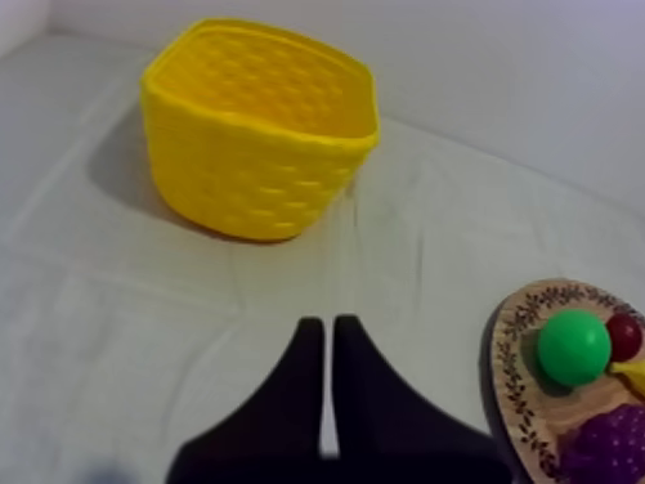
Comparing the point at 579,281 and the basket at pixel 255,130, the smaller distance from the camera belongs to the basket at pixel 255,130.
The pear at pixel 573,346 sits 14.5 in from the camera.
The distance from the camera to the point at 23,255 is 13.3 in.
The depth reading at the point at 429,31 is 23.6 in.
